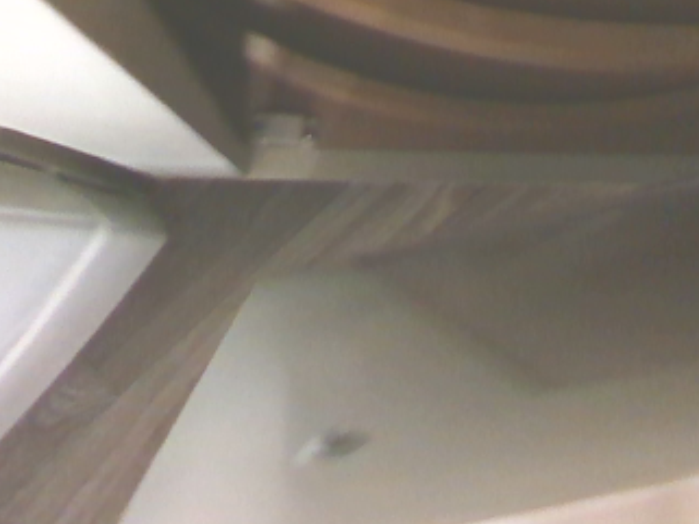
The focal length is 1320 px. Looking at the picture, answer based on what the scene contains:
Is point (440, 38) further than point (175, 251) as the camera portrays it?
No

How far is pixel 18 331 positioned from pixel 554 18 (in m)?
0.295

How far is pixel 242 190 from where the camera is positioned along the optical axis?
0.935 metres

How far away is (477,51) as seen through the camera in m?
0.496

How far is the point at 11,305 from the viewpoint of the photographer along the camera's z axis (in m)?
0.558

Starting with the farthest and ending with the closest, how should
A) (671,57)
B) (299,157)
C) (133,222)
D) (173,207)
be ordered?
(173,207), (299,157), (133,222), (671,57)

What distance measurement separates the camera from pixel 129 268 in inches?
30.43

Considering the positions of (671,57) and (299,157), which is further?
(299,157)

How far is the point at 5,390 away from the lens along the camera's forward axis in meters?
0.681

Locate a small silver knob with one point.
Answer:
(327, 446)

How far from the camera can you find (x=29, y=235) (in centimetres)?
49.1

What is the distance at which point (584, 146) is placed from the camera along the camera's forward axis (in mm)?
846

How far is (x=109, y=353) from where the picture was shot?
93.7 centimetres

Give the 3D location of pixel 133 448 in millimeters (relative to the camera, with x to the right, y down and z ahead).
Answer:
(-154, 133, 941)

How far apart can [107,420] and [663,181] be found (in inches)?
16.42

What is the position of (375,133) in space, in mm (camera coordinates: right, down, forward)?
(17, -82, 839)

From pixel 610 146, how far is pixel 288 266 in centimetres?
24.2

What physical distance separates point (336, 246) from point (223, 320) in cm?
9.7
